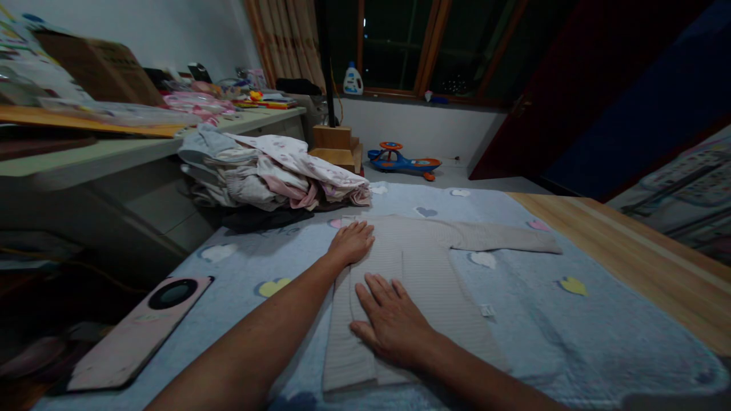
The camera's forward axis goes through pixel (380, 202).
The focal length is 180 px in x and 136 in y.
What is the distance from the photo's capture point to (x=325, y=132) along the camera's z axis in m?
0.880

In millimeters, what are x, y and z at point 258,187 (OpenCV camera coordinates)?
(-245, -40, 356)

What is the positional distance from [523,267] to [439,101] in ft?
7.220

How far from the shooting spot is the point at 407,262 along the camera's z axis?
1.322ft

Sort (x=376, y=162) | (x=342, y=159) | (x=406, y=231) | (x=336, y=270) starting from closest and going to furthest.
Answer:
(x=336, y=270) < (x=406, y=231) < (x=342, y=159) < (x=376, y=162)

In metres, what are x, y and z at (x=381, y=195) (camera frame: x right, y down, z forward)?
(0.004, -0.037, 0.669)

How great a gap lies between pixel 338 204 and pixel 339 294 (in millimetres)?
326

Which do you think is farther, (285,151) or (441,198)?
(441,198)

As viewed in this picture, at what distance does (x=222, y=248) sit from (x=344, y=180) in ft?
1.181

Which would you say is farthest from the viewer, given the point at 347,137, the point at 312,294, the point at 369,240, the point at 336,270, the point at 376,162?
the point at 376,162

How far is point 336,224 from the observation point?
0.505 meters

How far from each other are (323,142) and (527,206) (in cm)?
96.6

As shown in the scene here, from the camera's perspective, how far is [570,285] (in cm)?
36.9

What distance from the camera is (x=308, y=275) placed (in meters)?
0.311

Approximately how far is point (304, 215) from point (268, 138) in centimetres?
28.3

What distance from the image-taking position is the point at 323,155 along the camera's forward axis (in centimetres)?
90.3

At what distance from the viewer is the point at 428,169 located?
78.81 inches

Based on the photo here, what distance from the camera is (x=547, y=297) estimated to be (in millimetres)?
340

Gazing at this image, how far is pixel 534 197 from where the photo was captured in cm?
73.7

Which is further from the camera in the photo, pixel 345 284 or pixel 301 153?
pixel 301 153

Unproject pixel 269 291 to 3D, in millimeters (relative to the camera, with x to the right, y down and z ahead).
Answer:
(-207, 220, 331)

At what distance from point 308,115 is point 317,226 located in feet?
3.866

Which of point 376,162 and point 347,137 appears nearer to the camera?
point 347,137
